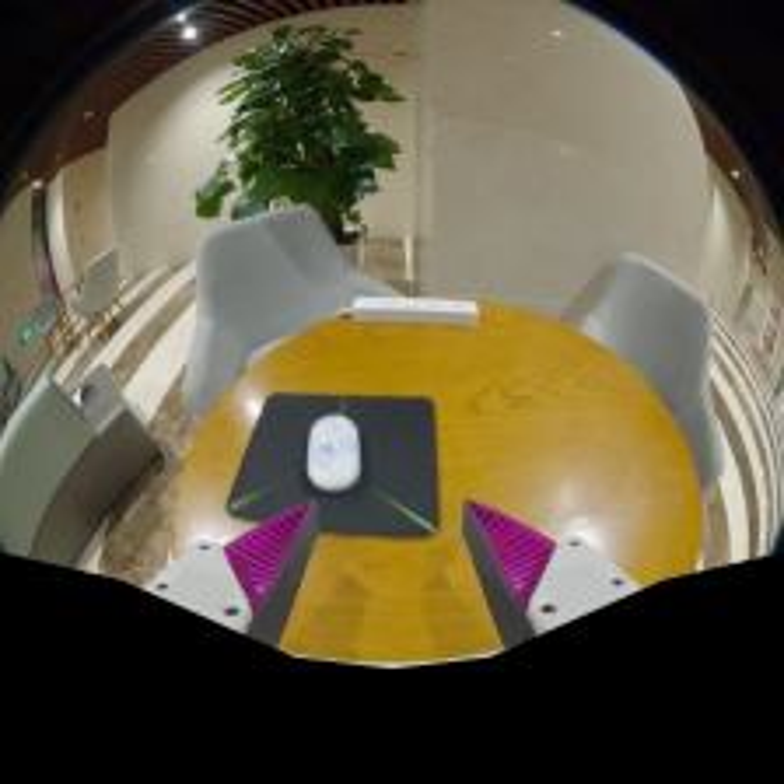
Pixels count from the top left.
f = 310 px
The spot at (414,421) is 0.0 centimetres above the tabletop.
